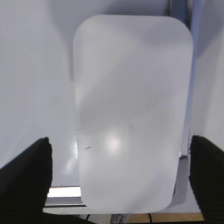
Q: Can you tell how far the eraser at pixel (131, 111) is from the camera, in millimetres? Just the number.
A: 133
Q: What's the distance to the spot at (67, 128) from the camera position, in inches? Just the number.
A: 7.2
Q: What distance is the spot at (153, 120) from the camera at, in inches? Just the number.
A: 5.3
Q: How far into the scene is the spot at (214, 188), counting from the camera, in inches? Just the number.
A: 3.7
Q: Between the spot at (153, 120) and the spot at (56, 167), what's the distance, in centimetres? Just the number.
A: 10.1
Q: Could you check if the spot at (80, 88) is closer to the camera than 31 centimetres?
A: Yes.
